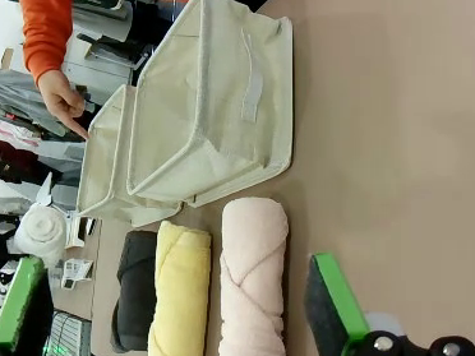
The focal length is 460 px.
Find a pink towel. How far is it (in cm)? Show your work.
Position in the image: (252, 305)
Edges: (219, 298), (282, 300)
Size in the image = √((282 - 219)² + (300 - 298)²) = 63 px
Physical size ≈ 6.8 cm
Depth = focal length × physical size / size in the image = 460 × 6.8 / 63 = 49.7 cm
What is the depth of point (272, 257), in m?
0.47
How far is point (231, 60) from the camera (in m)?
0.53
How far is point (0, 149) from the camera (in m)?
5.02
